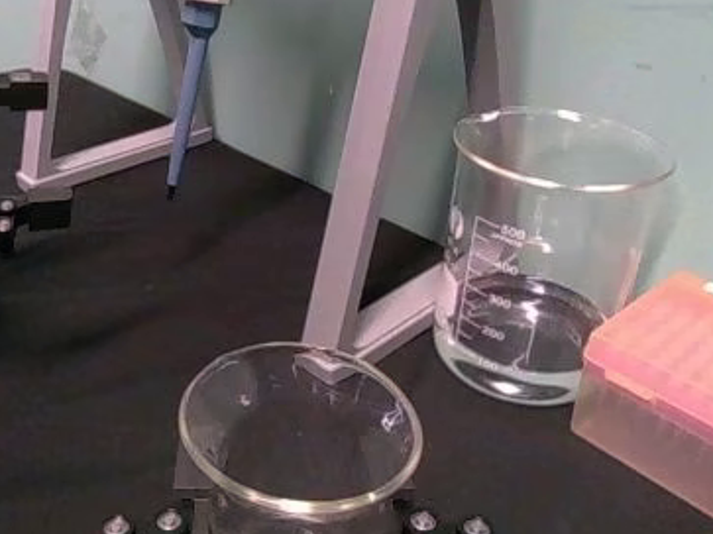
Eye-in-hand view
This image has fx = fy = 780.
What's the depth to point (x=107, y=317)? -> That's 41.4 centimeters.
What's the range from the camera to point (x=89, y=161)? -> 55.6 centimeters.
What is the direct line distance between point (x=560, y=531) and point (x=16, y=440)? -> About 23.1 centimeters, straight-line.
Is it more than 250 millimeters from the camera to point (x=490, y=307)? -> Yep
